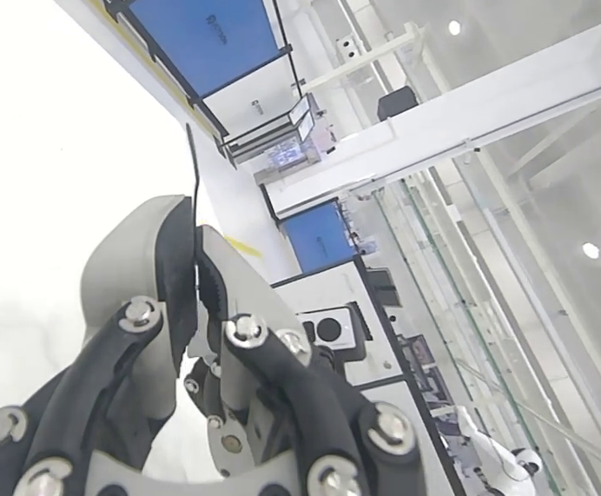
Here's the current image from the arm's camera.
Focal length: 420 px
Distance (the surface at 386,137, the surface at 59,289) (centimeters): 307.9
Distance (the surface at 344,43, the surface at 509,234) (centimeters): 255.0
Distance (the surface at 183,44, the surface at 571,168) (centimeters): 319.1
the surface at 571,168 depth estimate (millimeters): 3766
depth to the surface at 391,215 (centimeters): 498.1
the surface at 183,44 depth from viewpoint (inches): 100.1
